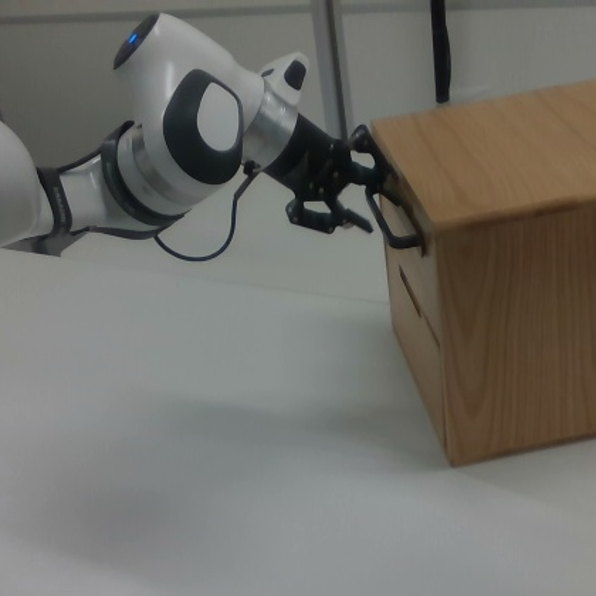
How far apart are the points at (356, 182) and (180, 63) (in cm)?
25.2
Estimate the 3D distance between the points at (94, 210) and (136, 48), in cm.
15.6
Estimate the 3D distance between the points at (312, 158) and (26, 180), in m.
0.358
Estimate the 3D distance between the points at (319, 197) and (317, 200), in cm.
1.3
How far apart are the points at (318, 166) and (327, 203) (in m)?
0.065
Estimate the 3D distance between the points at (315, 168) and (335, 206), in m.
0.074
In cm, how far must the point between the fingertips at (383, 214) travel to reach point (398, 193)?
3.6
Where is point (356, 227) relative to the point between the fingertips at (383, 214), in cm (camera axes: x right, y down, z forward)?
-3.3, 1.7, -1.0
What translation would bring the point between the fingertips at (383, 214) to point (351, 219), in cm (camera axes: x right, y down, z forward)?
-4.0, 0.8, -1.8
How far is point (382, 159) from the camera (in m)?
0.969
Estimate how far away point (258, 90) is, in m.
0.872
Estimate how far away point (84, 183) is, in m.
0.832
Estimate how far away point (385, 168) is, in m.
0.977
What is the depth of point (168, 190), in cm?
80.9
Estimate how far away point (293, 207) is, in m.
0.995
